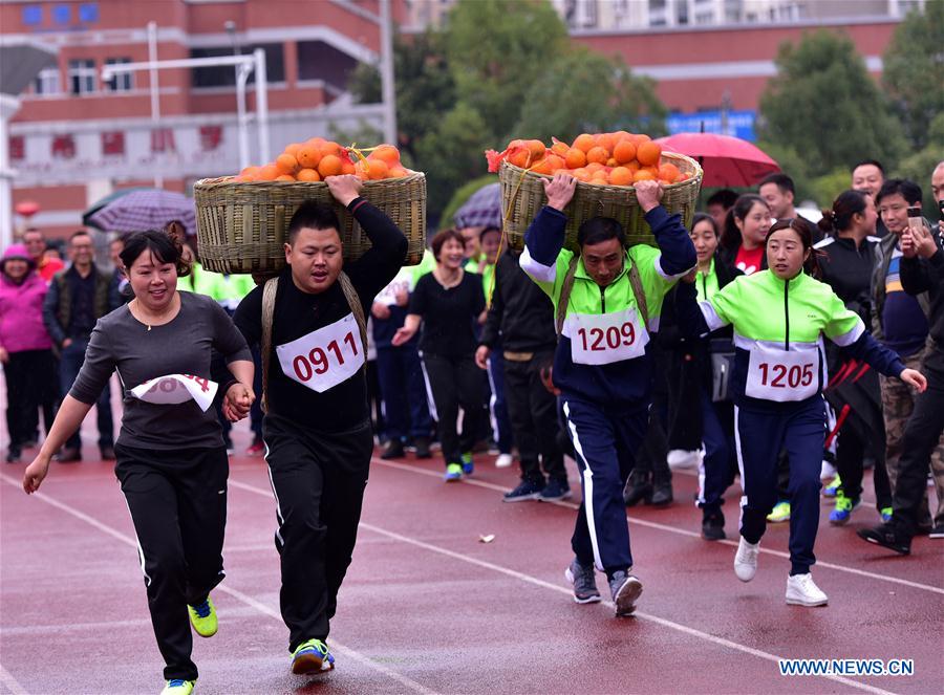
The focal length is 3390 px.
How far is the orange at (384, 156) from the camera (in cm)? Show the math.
Edges: (368, 156), (400, 156)
Physical span ≈ 14.1 cm
Span in the image = 400 − 368 = 32 px
Distance from the camera = focal length × physical span / span in the image = 3390 × 14.1 / 32 = 1493.7 cm
